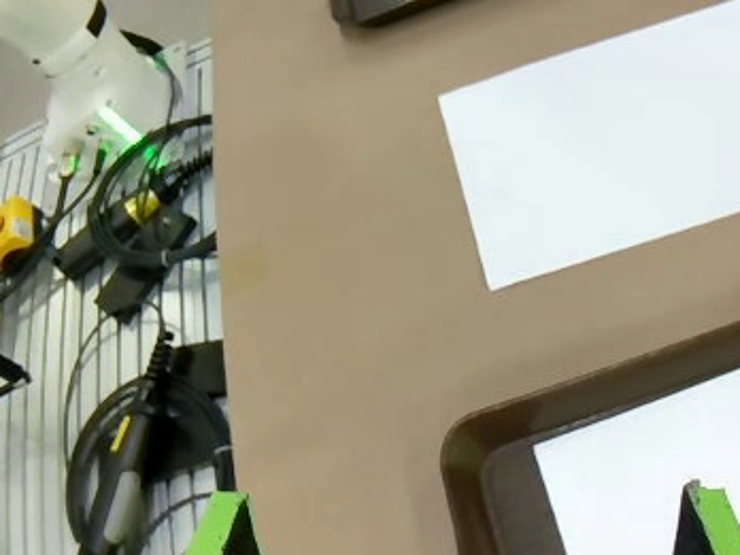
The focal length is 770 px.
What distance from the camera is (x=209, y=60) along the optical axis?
1044 millimetres

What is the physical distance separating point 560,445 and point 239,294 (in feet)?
0.999

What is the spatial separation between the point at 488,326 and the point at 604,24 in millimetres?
311

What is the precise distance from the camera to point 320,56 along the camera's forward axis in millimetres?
763

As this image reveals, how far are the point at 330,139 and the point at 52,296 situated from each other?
0.488 metres

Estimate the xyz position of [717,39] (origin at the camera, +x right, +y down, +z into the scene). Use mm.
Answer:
(298, -209, 595)

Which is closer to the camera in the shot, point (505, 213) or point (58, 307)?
point (505, 213)

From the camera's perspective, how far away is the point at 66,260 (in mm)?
931

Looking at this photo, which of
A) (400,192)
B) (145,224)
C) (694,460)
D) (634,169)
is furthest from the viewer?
(145,224)

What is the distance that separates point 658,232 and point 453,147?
0.193m

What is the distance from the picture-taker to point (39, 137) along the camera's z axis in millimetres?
1141

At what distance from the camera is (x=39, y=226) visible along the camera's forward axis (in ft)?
3.257

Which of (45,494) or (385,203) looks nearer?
(385,203)

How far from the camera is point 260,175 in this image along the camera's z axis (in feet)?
2.332

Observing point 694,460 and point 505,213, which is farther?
point 505,213

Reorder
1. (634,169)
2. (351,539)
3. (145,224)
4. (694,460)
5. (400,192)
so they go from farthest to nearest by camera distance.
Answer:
(145,224) → (400,192) → (634,169) → (351,539) → (694,460)

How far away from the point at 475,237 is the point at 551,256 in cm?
6.4

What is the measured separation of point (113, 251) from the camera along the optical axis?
0.895m

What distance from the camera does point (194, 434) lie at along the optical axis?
2.516 feet

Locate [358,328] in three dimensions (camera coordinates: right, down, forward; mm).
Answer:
(-9, 39, 590)

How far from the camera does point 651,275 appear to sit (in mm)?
519

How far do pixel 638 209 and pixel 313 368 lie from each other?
0.276 metres

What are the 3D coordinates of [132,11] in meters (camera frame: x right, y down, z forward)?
(-0.944, -1.024, 2.781)
